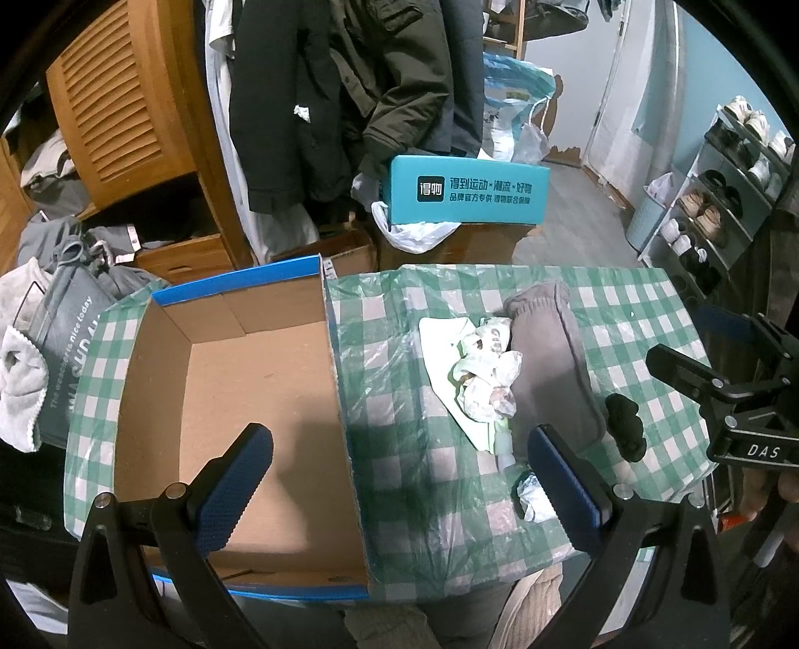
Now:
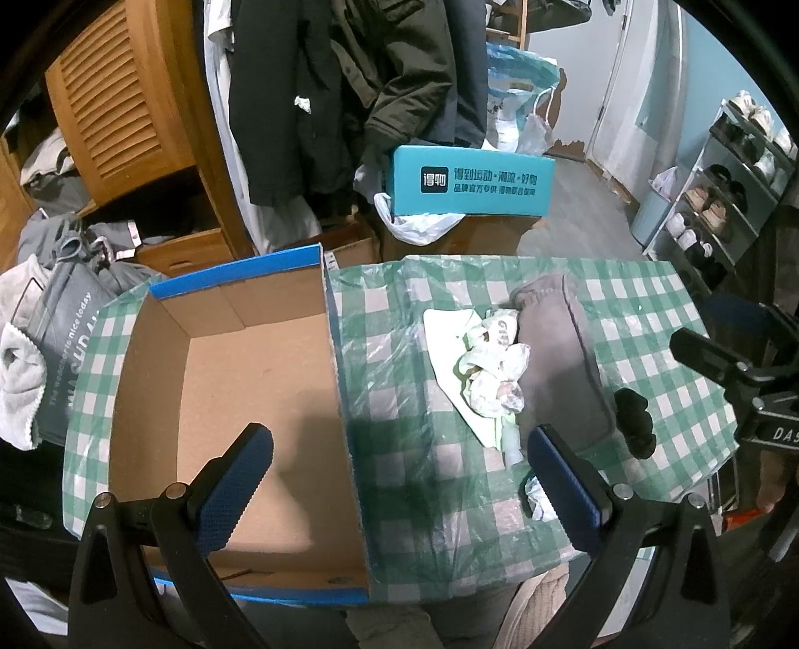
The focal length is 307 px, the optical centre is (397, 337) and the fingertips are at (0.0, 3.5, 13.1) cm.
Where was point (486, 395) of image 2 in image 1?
[479, 400]
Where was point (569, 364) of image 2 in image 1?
[560, 371]
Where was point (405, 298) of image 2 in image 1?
[401, 307]
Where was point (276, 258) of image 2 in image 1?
[277, 268]
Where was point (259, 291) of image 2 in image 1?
[260, 299]
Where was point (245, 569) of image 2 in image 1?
[245, 569]
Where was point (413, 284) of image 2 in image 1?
[409, 293]
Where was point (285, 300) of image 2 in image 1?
[286, 308]
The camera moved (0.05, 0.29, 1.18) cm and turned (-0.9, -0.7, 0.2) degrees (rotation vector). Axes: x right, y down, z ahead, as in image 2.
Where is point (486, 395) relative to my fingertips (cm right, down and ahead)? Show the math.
Match in image 1: (479, 400)
Lens distortion: small
Corrected for the turn = (479, 400) rotated by (0.9, 0.7, -0.2) degrees = (483, 395)
Parallax in x = 483 - 486 = -3 px, too small to triangulate
Depth by eye ≈ 28.7 cm
Right of the camera ≈ 8.6 cm
Down from the camera ≈ 5.7 cm
Offset = (right, down, depth) - fingertips = (8.6, 5.7, 28.7) - (0.0, 3.5, 13.1) = (8.6, 2.2, 15.6) cm
Between the fingers? no
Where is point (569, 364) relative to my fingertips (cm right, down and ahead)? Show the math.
Match in image 1: (560, 371)
Lens distortion: too large to triangulate
Depth by eye ≈ 28.5 cm
Right of the camera ≈ 18.0 cm
Down from the camera ≈ 2.9 cm
Offset = (right, down, depth) - fingertips = (18.0, 2.9, 28.5) - (0.0, 3.5, 13.1) = (18.0, -0.6, 15.4) cm
Between the fingers? no
